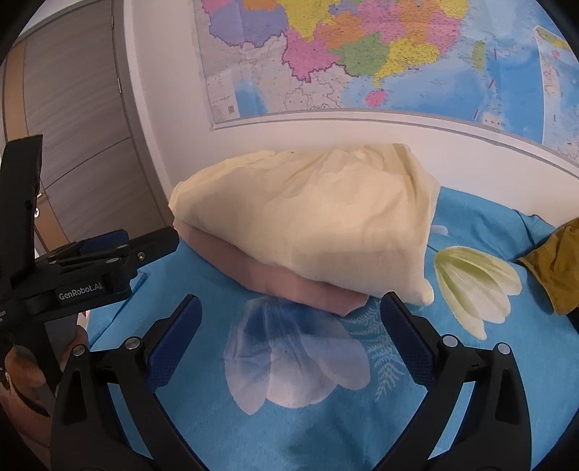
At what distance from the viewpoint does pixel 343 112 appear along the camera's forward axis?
0.313m

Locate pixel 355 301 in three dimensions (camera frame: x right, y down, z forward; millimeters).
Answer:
(61, 59, 187)

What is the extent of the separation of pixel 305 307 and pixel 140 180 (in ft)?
4.100

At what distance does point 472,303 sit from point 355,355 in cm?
13.7

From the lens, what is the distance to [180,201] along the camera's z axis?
0.367m

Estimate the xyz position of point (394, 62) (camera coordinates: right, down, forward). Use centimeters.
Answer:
(14.7, -24.0, 21.1)

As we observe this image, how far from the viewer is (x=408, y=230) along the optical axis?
0.169 metres

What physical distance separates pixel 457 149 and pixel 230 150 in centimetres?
53.4

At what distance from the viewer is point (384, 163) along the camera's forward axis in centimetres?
24.4

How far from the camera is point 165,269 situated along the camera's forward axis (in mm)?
307

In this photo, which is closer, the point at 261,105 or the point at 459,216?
the point at 459,216

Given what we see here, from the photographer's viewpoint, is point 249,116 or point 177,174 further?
point 177,174

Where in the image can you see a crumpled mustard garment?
(557, 268)

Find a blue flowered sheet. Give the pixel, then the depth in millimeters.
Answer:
[326, 417], 122 millimeters

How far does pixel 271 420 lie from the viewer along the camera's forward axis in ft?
0.410

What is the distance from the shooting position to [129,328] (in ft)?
0.702

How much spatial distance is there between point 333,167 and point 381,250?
0.112 meters

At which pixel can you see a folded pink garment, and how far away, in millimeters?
(282, 279), 220 millimeters

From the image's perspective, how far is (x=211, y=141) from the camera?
0.611 metres

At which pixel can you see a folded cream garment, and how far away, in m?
(318,221), 0.198 m

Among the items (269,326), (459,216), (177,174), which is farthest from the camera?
(177,174)
